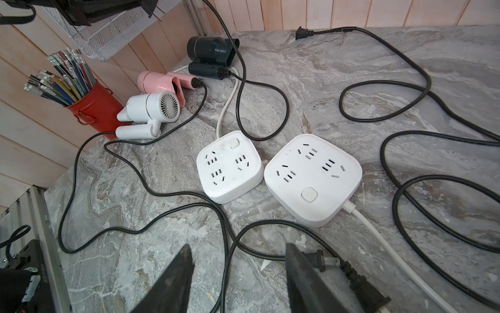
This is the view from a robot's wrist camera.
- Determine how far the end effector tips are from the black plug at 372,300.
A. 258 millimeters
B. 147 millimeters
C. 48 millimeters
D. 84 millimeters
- B. 147 millimeters
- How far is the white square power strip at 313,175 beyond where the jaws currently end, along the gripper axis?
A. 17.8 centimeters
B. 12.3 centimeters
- B. 12.3 centimeters
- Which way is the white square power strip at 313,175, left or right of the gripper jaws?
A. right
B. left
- A. right
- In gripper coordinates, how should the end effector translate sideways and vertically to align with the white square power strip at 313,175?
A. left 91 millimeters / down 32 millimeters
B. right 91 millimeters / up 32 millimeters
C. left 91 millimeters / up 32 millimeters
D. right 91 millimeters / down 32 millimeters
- D. right 91 millimeters / down 32 millimeters
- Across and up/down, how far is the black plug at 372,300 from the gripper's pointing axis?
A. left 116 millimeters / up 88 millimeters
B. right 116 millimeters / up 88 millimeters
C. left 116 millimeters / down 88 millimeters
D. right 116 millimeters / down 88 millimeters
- D. right 116 millimeters / down 88 millimeters
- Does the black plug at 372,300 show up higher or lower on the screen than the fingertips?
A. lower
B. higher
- A. lower
